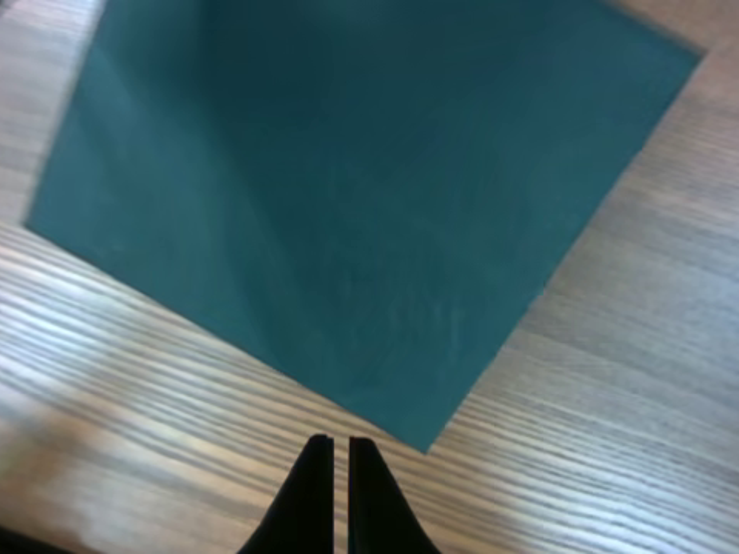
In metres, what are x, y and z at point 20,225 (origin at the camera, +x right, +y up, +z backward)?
(-0.217, 0.032, -0.297)

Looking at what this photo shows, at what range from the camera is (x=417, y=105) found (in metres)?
0.184

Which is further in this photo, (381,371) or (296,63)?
(381,371)

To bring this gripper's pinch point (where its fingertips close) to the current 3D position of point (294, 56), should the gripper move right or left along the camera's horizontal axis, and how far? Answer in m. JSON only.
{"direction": "left", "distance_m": 0.022}

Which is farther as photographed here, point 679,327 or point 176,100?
point 679,327

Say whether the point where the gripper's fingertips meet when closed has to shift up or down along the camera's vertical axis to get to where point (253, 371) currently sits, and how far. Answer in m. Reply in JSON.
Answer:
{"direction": "down", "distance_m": 0.024}

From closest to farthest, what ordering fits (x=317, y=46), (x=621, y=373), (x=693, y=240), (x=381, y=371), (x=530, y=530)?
(x=317, y=46) < (x=381, y=371) < (x=693, y=240) < (x=621, y=373) < (x=530, y=530)

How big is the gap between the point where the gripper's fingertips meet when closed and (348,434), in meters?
0.227

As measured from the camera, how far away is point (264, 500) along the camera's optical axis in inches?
13.00

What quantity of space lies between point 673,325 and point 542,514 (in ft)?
0.457

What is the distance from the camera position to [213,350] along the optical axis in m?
0.306

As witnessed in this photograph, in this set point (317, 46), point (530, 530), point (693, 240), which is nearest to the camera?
point (317, 46)

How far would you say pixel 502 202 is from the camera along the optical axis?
7.51 inches

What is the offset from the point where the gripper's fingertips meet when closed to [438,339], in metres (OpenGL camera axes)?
(0.033, 0.009, -0.111)

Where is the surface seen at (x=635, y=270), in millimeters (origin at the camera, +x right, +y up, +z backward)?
(142, 4, -275)

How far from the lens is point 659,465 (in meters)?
0.301

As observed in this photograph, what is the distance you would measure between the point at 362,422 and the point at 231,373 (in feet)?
0.286

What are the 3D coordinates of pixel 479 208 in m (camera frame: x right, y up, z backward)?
(0.041, 0.026, -0.192)

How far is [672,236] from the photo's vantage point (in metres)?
0.269

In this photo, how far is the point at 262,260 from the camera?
20.4 cm

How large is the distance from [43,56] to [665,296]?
0.371m

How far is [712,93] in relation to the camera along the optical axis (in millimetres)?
251

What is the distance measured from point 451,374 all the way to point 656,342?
0.145 m

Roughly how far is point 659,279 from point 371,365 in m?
0.171

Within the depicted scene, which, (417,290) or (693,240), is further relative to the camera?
(693,240)

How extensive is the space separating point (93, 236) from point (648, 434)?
31.4 cm

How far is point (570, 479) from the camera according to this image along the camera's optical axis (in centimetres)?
30.9
